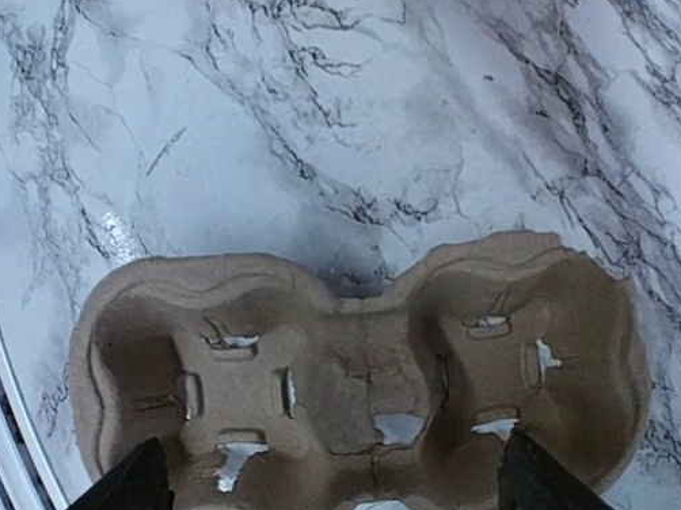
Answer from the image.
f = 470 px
Between the spot at pixel (438, 224) and the spot at pixel (638, 423), which is nearer the lens?
Answer: The spot at pixel (638, 423).
Distance, the spot at pixel (638, 423) to the spot at pixel (548, 392) (cm)?
Answer: 4.9 centimeters.
The spot at pixel (153, 468) or the spot at pixel (651, 72), farther from camera?
Answer: The spot at pixel (651, 72).
Find the depth of the spot at pixel (548, 392). (in cm)
Answer: 18.3 centimeters.
Determine whether the spot at pixel (171, 48) is located at a distance greater than 10 centimeters from the camera.
Answer: Yep.
Any idea how far the spot at pixel (651, 72) is from the spot at pixel (438, 224) (cm)?
Answer: 16.2 centimeters.
how far away is the spot at pixel (171, 48) from the spot at pixel (164, 144)
(in cm)
Answer: 5.5 centimeters.
